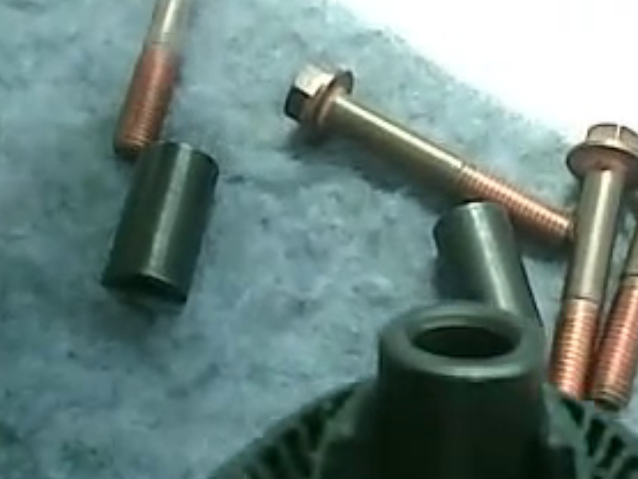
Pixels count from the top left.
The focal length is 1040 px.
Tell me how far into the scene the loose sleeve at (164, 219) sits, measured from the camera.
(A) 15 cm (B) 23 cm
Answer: (B) 23 cm
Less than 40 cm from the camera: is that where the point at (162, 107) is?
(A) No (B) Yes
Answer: (B) Yes
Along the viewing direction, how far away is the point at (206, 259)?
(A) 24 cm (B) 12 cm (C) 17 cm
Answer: (A) 24 cm
